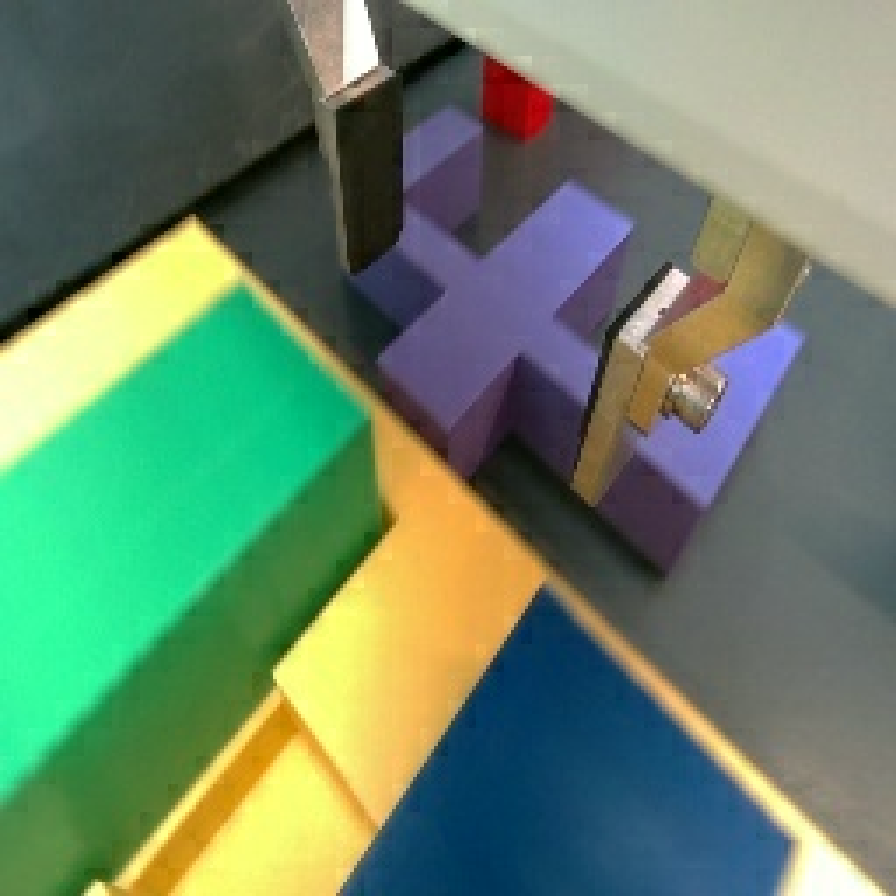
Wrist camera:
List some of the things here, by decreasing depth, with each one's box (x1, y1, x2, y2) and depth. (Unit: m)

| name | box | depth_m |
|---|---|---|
| red block | [483, 60, 553, 140] | 0.275 |
| purple plastic block | [354, 108, 802, 570] | 0.171 |
| green block | [0, 287, 382, 896] | 0.080 |
| blue block | [343, 592, 791, 896] | 0.066 |

